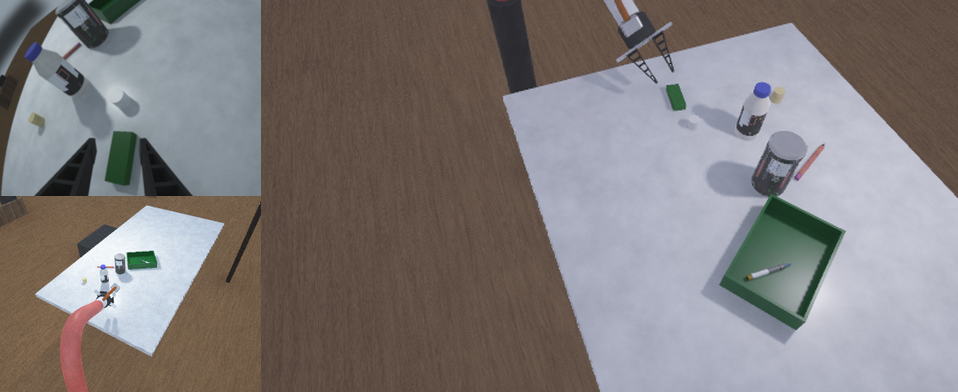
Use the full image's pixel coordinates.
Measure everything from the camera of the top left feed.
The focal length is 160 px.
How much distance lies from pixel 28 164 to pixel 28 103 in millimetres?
183

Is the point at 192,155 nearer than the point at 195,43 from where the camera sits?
Yes

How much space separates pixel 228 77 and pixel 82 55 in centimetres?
31.1

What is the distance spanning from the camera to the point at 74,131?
0.254 meters

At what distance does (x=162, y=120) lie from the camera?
19.5 cm

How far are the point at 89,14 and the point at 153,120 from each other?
24.0 cm

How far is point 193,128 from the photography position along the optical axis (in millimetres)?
173

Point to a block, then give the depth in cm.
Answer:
(121, 158), 17.9 cm

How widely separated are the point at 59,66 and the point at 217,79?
0.233m

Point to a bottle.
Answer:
[57, 71]

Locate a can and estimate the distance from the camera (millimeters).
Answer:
(82, 21), 275 millimeters

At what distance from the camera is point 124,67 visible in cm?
26.7

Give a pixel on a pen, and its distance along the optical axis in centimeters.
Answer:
(72,50), 37.3 centimeters

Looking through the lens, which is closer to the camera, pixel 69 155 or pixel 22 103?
pixel 69 155

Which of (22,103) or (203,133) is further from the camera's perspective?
(22,103)

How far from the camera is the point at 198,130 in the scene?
16.8 cm

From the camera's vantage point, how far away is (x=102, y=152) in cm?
21.2

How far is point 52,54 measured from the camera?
0.218 meters

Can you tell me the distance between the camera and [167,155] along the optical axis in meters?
0.172

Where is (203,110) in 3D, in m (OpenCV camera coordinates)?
(0.088, 0.016, 0.176)

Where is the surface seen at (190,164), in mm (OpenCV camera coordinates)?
(67, 75, 156)

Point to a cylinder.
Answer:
[36, 119]
